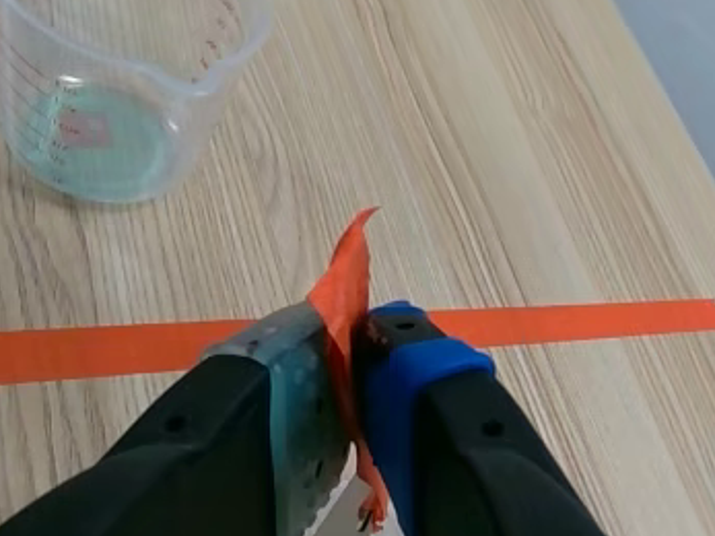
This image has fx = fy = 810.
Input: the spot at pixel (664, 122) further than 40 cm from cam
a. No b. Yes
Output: b.
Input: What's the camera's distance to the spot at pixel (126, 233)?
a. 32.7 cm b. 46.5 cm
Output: a.
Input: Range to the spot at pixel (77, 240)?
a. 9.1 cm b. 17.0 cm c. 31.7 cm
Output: c.
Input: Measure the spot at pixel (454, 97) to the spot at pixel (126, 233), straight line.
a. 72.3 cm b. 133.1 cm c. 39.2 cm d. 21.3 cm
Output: d.
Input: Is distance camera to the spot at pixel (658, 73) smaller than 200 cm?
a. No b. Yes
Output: b.
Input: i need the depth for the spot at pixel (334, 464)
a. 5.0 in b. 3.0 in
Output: a.
